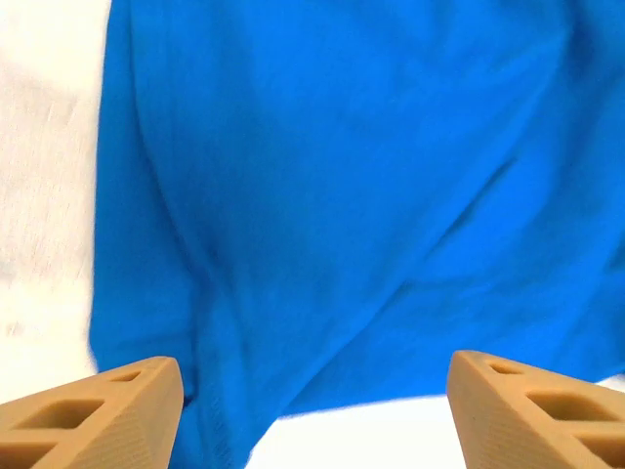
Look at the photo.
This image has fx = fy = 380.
1. Now determine: point (36, 250) or point (569, 203), which is farther from the camera?
point (569, 203)
2. Now determine: point (77, 407) or the blue cloth located at (342, 195), which is farther from the camera?
the blue cloth located at (342, 195)
3. Now determine: point (149, 435) or point (520, 107), which is farther from the camera?
point (520, 107)
4. Now determine: point (42, 435) or point (543, 240), which is farther from the camera?
point (543, 240)
5. What's the length of the vector from point (520, 107) to the blue cloth located at (342, 195)? Report lengths in m.
0.140 m
6. How far from point (36, 250) is point (149, 435)? Report lengths in m.
0.144 m
